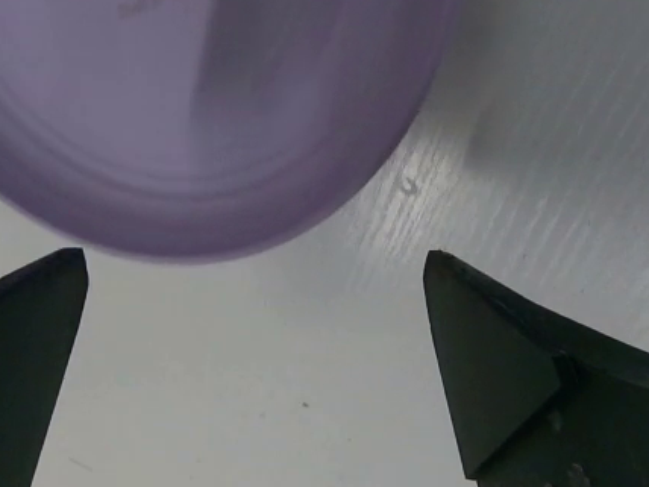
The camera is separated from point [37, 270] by 4.8 inches.
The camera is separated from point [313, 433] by 9.9 inches.
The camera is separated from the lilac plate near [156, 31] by 7.2 inches.
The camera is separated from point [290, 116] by 7.2 inches.
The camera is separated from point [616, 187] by 6.5 inches.
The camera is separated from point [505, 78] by 6.3 inches.
